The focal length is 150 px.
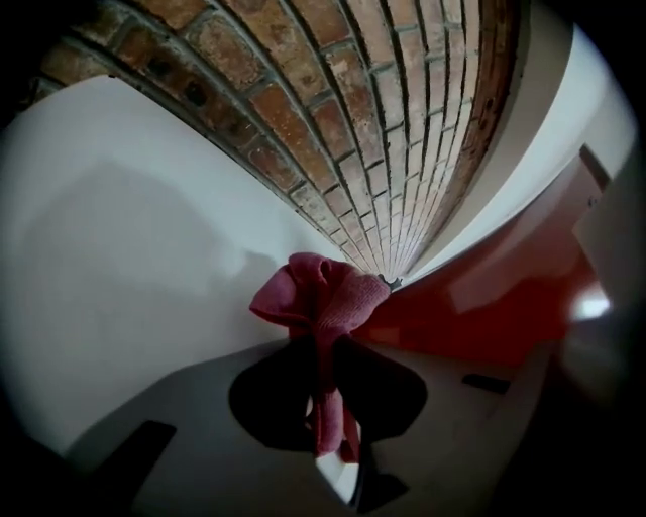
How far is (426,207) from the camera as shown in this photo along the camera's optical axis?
590 mm

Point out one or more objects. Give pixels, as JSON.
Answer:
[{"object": "cloth", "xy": [324, 302]}, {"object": "red box wall", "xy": [486, 302]}]

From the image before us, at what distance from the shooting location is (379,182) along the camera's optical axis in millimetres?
358

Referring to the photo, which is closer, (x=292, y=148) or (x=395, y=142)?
(x=292, y=148)

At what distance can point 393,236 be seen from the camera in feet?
2.49

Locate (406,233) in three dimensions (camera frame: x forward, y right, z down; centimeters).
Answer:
(79.9, 47.8, -14.1)

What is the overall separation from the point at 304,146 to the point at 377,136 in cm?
14.4

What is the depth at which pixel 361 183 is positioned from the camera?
343 millimetres

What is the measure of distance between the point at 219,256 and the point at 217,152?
0.513 feet

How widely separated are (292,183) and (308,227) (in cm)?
12.6

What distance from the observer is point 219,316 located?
0.10 meters

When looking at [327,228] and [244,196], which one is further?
[327,228]

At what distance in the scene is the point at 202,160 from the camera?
130mm

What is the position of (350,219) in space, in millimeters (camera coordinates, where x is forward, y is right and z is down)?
(471, 90, -124)

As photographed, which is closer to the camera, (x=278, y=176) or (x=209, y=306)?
(x=209, y=306)

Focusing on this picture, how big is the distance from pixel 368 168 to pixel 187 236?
350 mm

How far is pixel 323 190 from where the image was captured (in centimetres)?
32.1

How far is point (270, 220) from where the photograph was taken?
0.729 ft
